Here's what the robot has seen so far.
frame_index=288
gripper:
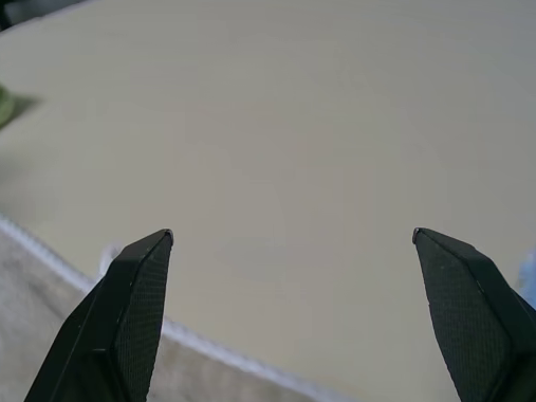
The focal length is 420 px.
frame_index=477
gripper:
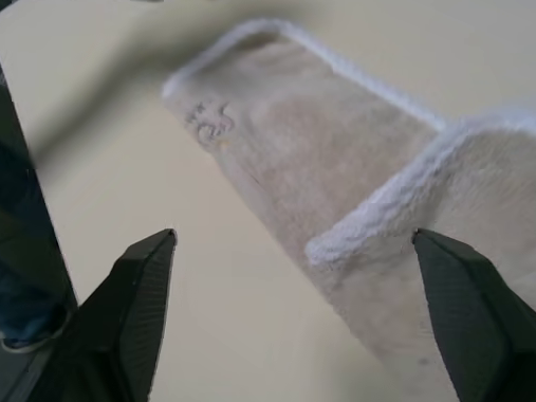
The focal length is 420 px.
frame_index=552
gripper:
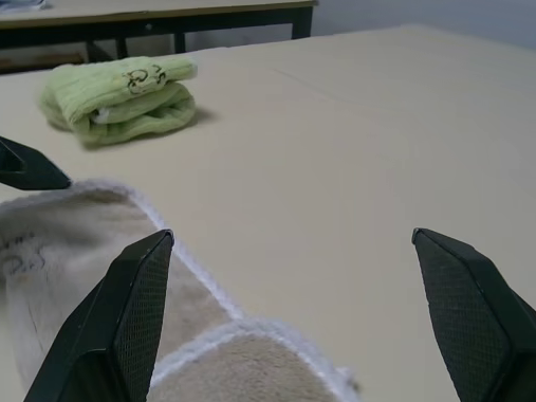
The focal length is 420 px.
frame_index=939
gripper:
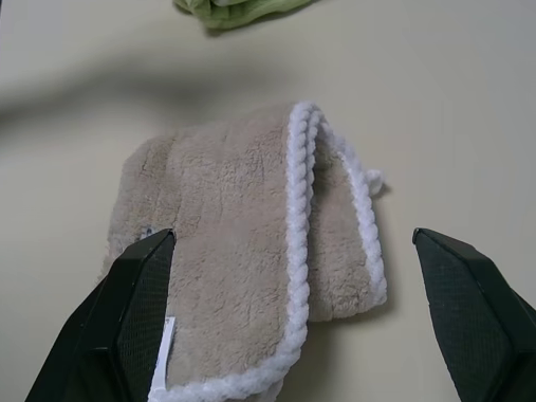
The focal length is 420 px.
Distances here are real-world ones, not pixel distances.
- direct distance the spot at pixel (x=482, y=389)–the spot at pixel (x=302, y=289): 0.115 m
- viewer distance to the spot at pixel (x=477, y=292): 0.088 m
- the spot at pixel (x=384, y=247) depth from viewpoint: 0.255 m
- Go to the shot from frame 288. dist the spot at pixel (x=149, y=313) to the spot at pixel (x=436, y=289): 0.076 m
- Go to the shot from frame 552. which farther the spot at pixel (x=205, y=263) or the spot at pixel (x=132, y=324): the spot at pixel (x=205, y=263)
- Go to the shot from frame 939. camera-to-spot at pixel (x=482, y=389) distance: 0.082 m
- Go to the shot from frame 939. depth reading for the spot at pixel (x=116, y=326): 0.081 m
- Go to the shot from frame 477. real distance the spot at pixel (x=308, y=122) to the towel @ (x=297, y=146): 0.021 m
